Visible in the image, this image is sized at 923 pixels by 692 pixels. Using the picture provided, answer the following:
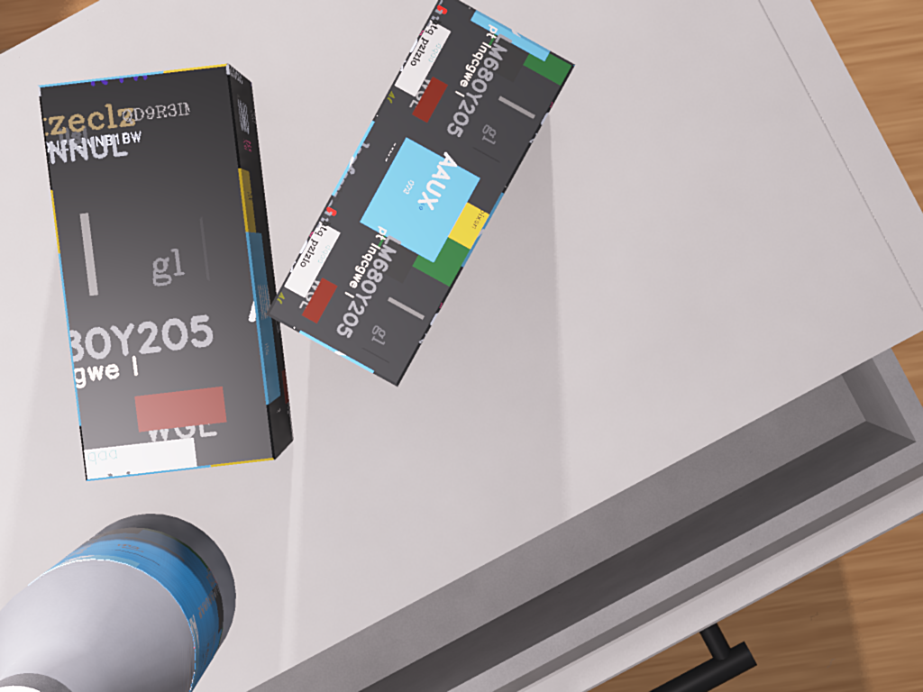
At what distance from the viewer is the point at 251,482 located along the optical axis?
0.759 m

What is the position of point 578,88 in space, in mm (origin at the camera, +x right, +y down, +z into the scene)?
(41, -91, 753)

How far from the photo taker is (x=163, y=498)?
759 mm

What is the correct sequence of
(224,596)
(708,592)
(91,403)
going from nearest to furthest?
(91,403)
(224,596)
(708,592)

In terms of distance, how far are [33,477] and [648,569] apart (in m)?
0.240

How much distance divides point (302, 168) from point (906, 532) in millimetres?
578

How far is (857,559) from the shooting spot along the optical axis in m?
1.214

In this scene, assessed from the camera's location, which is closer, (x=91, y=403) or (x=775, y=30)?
(x=91, y=403)

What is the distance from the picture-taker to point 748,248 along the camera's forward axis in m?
0.755

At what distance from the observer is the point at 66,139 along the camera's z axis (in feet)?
2.226

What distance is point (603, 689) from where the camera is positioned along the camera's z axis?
1.218 metres

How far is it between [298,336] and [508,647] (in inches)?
6.21

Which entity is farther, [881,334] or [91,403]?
[881,334]

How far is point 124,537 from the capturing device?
69.5cm

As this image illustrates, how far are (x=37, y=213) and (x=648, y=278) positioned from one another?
0.217 metres

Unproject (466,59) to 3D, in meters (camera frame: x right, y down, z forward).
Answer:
(0.001, -0.077, 0.575)

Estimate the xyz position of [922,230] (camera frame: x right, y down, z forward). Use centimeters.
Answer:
(16.3, -4.1, 75.4)

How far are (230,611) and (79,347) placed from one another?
118 mm

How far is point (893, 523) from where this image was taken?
0.777m

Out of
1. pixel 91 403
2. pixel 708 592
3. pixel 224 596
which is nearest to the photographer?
pixel 91 403

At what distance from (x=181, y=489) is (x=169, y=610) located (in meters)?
0.133

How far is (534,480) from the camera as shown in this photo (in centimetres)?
75.9
